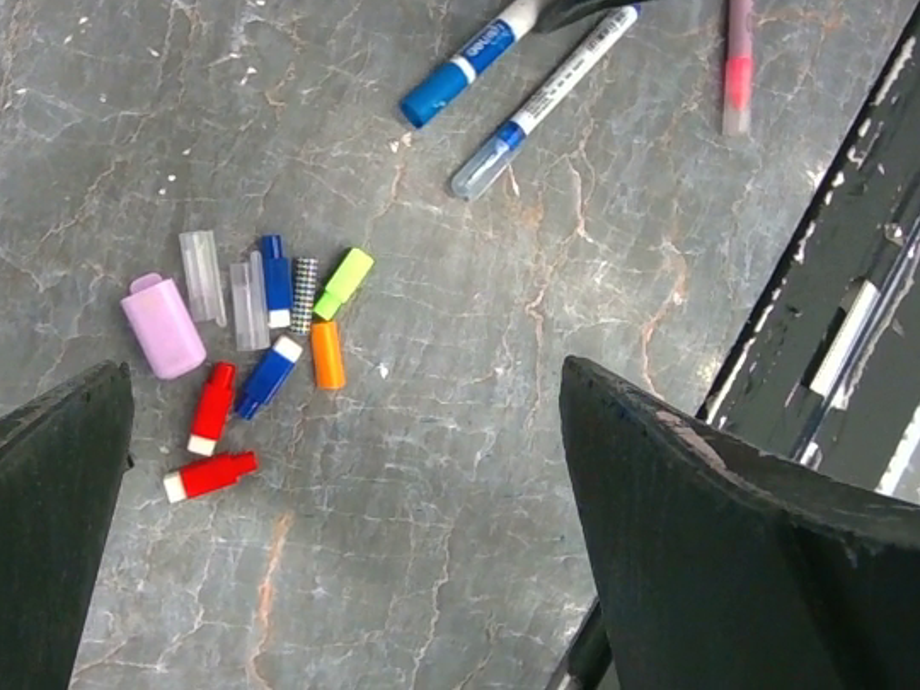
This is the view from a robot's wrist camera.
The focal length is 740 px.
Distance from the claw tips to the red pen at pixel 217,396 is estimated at 18.5 centimetres.
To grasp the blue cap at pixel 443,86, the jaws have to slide right.
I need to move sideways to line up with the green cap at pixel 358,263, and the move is 0.6 centimetres right.
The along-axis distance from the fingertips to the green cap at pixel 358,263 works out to 13.9 centimetres.
